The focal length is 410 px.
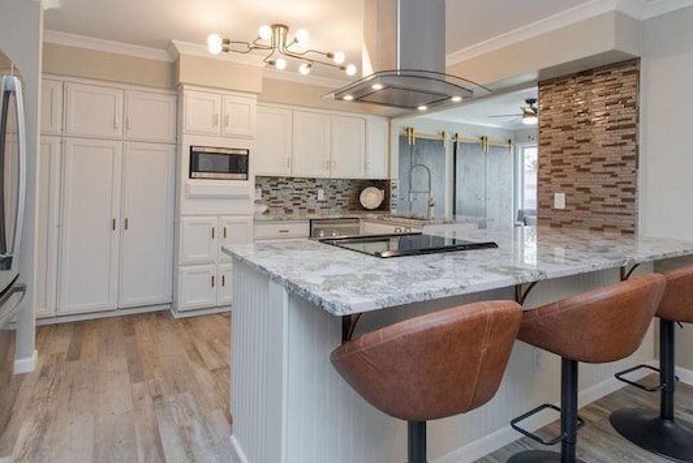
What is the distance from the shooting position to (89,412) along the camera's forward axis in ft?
7.20

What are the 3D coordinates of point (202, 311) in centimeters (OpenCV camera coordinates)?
(-140, 77, 398)

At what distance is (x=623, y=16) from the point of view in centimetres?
283

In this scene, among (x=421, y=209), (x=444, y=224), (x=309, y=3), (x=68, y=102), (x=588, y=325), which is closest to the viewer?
(x=588, y=325)

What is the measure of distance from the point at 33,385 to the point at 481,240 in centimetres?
281

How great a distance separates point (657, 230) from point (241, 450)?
9.75ft

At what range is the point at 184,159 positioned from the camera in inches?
147

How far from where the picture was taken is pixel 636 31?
2929 mm

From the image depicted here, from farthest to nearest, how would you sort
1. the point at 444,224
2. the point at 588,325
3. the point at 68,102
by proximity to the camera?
the point at 444,224 → the point at 68,102 → the point at 588,325

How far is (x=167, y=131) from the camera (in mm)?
3871

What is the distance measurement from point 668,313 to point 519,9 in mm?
2168

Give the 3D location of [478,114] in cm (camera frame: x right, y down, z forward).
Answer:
(197, -176, 629)

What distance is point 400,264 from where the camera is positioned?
166 cm

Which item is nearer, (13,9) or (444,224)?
(13,9)

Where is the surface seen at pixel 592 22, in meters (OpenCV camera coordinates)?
(1.67, -1.42, 2.88)

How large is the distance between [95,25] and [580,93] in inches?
153

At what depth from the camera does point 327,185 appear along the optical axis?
17.1ft

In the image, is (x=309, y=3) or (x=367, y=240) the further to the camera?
(x=309, y=3)

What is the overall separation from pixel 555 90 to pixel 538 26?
0.57 metres

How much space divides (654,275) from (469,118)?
540 centimetres

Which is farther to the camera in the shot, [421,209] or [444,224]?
[421,209]

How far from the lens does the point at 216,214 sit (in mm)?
3955

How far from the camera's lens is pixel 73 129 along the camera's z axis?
3450 millimetres
